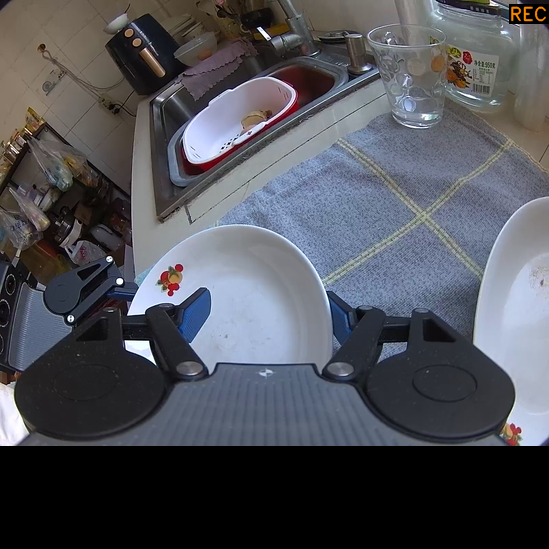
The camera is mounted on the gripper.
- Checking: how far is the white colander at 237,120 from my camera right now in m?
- 0.478 meters
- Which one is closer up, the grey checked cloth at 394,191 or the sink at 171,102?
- the grey checked cloth
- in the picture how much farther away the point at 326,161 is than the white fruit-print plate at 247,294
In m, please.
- 0.069 meters
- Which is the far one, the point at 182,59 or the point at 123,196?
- the point at 123,196
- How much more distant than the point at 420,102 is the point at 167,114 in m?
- 0.481 meters
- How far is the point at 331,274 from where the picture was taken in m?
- 0.186 meters
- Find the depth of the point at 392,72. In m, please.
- 0.177 meters
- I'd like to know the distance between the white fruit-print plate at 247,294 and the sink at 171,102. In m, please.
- 0.754 meters
